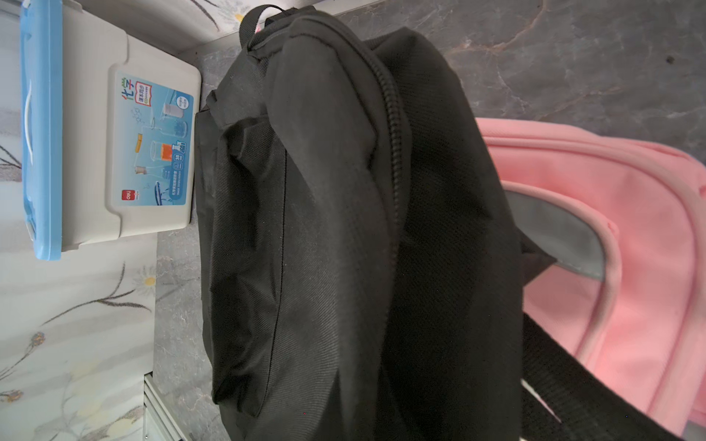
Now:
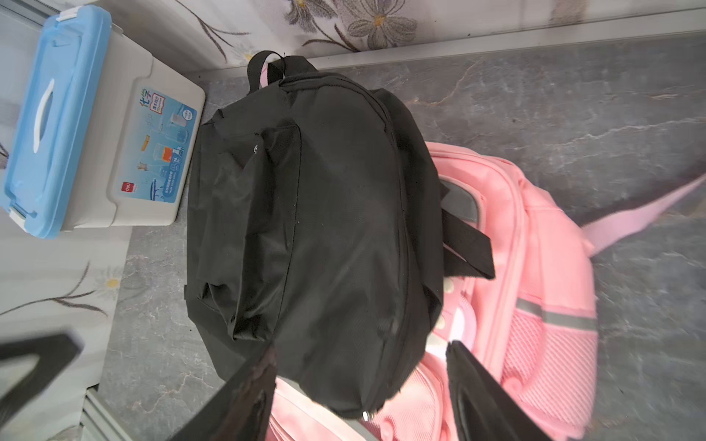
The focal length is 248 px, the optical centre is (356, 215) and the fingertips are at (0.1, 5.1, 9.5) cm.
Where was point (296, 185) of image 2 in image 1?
[282, 206]
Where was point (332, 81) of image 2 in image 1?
[299, 28]
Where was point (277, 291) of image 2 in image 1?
[265, 356]
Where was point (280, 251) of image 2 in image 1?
[267, 299]
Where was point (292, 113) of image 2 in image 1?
[263, 95]
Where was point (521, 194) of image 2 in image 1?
out of view
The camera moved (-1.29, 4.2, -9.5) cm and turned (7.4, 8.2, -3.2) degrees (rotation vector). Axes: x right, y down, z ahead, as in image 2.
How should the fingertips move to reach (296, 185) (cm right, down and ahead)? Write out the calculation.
Same point in image 1: (282, 206)
Lens distortion: small
Without the rotation = (282, 206) rotated by (-7.4, -8.2, 3.2) degrees = (241, 233)
Parallax in x = 241 - 296 = -55 px
Pixels from centre = 241 - 356 = -115 px
Depth = (focal length * move right - pixels from centre * move ahead) / parallax = (248 * (-1.29) - (-115) * (-9.5)) / (-55) = (-319.92 - 1092.5) / (-55) = -1412.42 / (-55) = 25.7 cm
Right of the camera: about -6.1 cm
Down from the camera: about -2.9 cm
Offset = (right, down, depth) - fingertips = (-6.1, -2.9, 25.7) - (0.1, 5.1, 9.5) = (-6.2, -8.0, 16.2) cm
Between the fingers? no
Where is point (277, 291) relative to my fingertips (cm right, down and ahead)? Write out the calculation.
Same point in image 1: (265, 356)
Lens distortion: small
Without the rotation = (265, 356) rotated by (-7.4, -8.2, 3.2) degrees = (201, 407)
Parallax in y = 407 - 291 = 116 px
Pixels from centre = 407 - 215 = 192 px
Depth = (focal length * move down - pixels from centre * move ahead) / parallax = (248 * 4.2 - 192 * (-9.5)) / 116 = (1041.6 - (-1824)) / 116 = 2865.6 / 116 = 24.7 cm
Right of the camera: about -7.8 cm
Down from the camera: about 7.1 cm
Offset = (right, down, depth) - fingertips = (-7.8, 7.1, 24.7) - (0.1, 5.1, 9.5) = (-7.9, 2.0, 15.2) cm
Between the fingers? no
